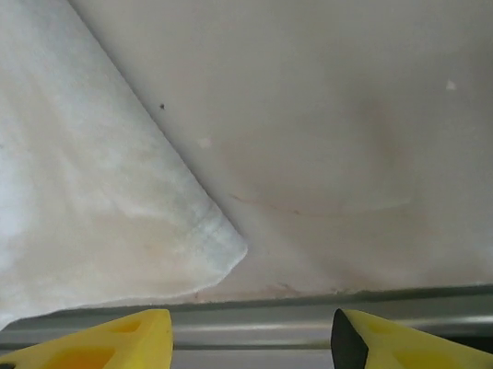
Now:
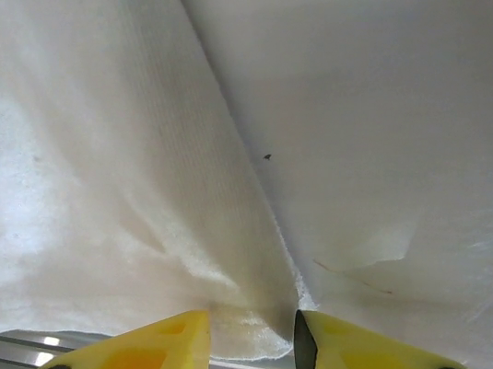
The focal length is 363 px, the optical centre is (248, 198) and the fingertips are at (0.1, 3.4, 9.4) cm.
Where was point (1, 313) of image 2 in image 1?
[3, 301]
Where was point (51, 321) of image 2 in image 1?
[43, 301]
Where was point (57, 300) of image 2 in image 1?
[43, 277]
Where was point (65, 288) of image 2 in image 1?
[44, 264]
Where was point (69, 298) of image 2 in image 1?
[52, 273]
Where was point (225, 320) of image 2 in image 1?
[169, 257]
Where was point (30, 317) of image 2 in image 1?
[27, 300]
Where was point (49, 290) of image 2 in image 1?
[32, 269]
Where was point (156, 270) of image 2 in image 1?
[107, 225]
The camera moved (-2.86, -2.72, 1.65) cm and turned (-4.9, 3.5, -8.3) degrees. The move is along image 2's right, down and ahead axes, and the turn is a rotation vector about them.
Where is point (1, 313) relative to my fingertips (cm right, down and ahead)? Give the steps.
Same point in image 1: (3, 301)
Lens distortion: small
Corrected for the turn = (3, 301) rotated by (4.9, -3.5, 8.3) degrees = (-37, 233)
Disparity in y = 233 - 313 = -80 px
Pixels from centre = 233 - 198 = 35 px
Depth = (focal length * move down - pixels from centre * move ahead) / disparity = (363 * (-2.72) - 35 * 1.65) / (-80) = (-987.36 - 57.75) / (-80) = -1045.11 / (-80) = 13.1 cm
Right of the camera ≈ -9.1 cm
Down from the camera ≈ 4.2 cm
Offset = (right, down, depth) - fingertips = (-9.1, 4.2, 13.1) - (0.1, 3.4, 9.4) = (-9.2, 0.8, 3.7) cm
Between the fingers? no
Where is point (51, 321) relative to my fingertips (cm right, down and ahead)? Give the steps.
Same point in image 1: (43, 301)
Lens distortion: small
Corrected for the turn = (43, 301) rotated by (4.9, -3.5, 8.3) degrees = (6, 239)
Disparity in y = 239 - 321 = -82 px
Pixels from centre = 239 - 198 = 41 px
Depth = (focal length * move down - pixels from centre * move ahead) / disparity = (363 * (-2.72) - 41 * 1.65) / (-82) = (-987.36 - 67.65) / (-82) = -1055.01 / (-82) = 12.9 cm
Right of the camera ≈ -7.2 cm
Down from the camera ≈ 4.4 cm
Offset = (right, down, depth) - fingertips = (-7.2, 4.4, 12.9) - (0.1, 3.4, 9.4) = (-7.3, 1.0, 3.5) cm
Between the fingers? no
